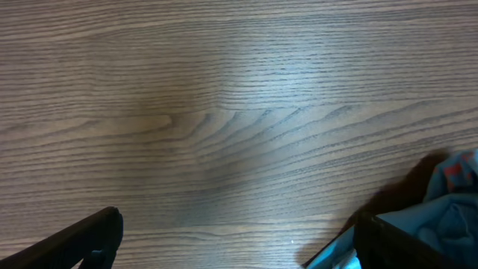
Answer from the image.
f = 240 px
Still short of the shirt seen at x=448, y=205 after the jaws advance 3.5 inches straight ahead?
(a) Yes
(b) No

a

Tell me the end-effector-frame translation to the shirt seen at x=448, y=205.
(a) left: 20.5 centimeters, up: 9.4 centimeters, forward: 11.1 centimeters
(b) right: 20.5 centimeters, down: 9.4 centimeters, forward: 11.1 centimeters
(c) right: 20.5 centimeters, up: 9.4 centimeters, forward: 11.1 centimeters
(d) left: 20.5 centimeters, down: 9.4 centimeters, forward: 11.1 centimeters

b

